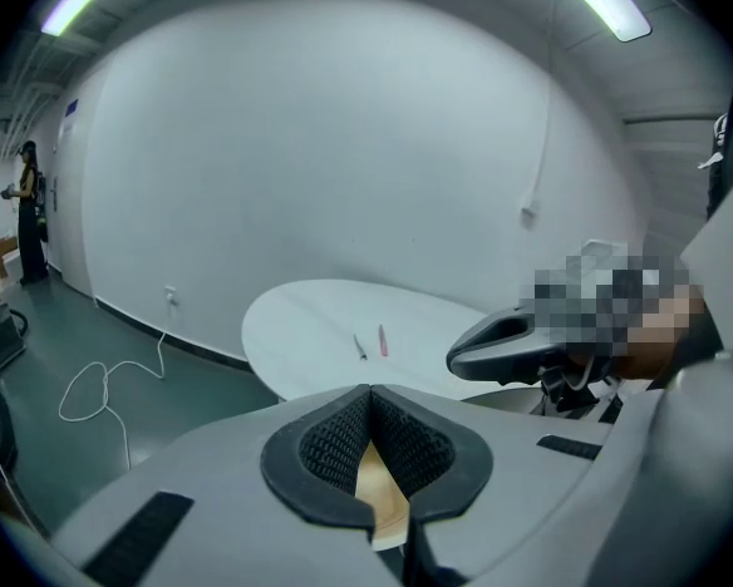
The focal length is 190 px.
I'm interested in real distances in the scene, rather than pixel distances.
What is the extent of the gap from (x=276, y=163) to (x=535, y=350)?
917mm

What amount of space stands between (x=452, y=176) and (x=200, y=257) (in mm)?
1234

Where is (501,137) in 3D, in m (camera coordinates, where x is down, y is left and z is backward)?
(-0.697, -0.604, -0.595)

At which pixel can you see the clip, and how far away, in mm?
(383, 340), 457 mm

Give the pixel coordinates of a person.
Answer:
(29, 211)

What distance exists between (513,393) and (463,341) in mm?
427

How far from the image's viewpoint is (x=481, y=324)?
195 millimetres

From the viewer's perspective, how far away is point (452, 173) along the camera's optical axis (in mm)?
673

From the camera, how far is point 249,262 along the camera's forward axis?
78.6cm

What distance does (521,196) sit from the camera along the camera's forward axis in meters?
0.70

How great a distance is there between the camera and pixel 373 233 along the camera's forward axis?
76.4 centimetres

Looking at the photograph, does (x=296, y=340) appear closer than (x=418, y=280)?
Yes

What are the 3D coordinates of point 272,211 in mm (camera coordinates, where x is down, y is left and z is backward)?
(-345, 390, -709)

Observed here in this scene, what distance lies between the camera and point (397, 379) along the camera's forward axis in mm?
348

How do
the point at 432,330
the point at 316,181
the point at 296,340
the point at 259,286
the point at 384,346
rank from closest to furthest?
the point at 296,340
the point at 384,346
the point at 432,330
the point at 316,181
the point at 259,286

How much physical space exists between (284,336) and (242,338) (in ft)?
0.27

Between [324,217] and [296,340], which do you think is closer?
[296,340]

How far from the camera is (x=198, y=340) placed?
0.95 metres

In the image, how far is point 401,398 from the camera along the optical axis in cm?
9.0
